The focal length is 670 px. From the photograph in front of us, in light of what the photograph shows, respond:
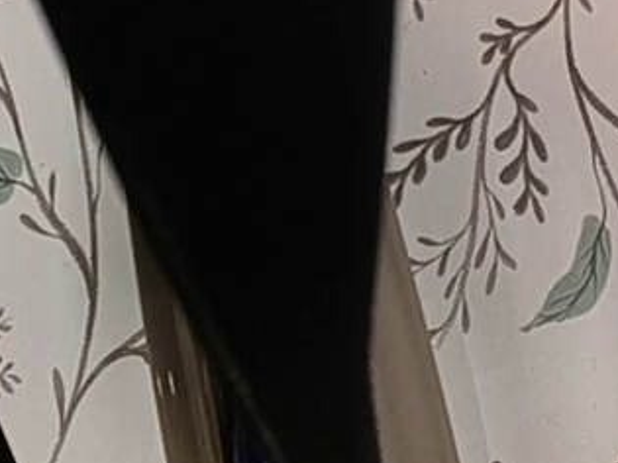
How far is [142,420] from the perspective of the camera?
0.13 m

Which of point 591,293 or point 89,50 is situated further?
point 591,293

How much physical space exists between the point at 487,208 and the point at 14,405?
0.11m

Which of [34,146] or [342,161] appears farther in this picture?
[34,146]

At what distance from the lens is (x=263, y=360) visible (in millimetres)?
38

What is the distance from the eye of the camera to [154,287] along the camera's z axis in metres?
0.14

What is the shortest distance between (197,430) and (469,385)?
2.00 inches

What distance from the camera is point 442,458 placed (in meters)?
0.11

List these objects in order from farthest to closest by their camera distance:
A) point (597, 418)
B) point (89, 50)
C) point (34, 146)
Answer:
point (34, 146)
point (597, 418)
point (89, 50)

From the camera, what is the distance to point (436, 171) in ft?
0.44

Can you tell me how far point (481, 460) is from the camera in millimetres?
118

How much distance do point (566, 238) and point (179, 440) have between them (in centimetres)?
8.5

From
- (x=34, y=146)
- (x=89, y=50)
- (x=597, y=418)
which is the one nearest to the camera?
(x=89, y=50)

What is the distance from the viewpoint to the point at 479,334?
124 mm

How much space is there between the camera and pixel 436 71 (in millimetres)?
141

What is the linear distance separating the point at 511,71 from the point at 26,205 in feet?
0.37

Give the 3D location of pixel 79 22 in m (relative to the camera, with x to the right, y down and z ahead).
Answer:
(-0.009, -0.008, 0.025)

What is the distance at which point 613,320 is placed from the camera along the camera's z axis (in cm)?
12.1

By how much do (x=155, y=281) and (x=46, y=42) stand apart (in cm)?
7.1

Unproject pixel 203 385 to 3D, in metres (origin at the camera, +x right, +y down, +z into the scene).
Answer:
(-0.017, 0.026, 0.108)

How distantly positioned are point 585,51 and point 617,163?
0.03 meters

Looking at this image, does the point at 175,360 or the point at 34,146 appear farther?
the point at 34,146

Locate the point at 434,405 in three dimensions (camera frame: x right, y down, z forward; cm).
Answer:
(2.1, 2.9, 10.9)
